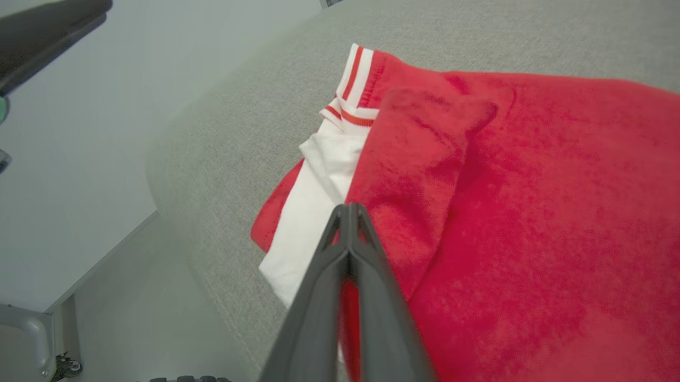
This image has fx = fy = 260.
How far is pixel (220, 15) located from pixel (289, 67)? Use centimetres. about 52.5 centimetres
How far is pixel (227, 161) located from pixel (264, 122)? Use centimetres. about 5.4 centimetres
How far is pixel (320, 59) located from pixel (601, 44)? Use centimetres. about 25.7 centimetres
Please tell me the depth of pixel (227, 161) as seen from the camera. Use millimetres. about 254 millimetres
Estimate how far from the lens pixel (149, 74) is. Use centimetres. about 58.9 centimetres
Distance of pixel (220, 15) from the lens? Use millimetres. about 677 millimetres
